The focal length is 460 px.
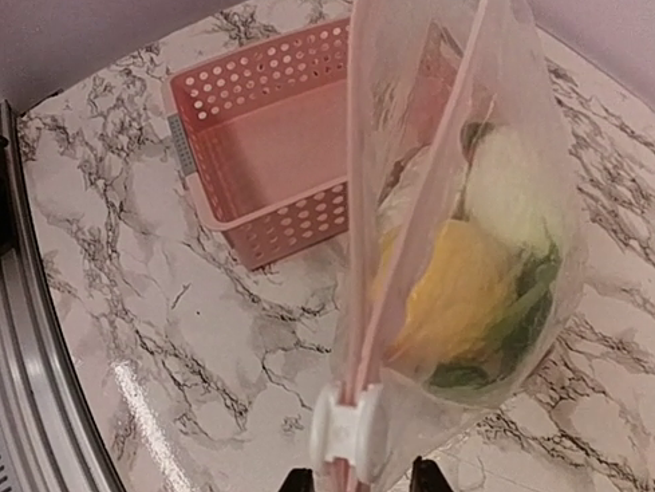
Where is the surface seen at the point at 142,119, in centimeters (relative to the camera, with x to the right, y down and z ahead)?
(-22.5, -15.3, 51.9)

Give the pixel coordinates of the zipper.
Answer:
(365, 271)

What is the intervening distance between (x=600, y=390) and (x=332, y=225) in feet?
0.870

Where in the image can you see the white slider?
(344,435)

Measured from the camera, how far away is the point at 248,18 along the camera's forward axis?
2.020 ft

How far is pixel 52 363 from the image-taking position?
0.366 m

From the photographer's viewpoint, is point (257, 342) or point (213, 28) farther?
point (213, 28)

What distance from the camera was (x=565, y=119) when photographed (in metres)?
0.469

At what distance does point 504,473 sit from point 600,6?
1.882 ft

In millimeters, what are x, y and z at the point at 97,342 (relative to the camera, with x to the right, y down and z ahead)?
(-207, 85, 375)

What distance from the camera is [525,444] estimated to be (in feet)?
0.999

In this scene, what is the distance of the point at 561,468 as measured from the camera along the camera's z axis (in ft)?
0.953

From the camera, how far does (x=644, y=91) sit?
49.1cm

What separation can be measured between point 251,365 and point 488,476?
202mm

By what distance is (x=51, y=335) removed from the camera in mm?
380

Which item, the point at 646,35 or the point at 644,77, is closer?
the point at 646,35

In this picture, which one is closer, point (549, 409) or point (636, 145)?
point (549, 409)

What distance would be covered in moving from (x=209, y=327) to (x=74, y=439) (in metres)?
0.157

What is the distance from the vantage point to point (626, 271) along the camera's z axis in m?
0.368
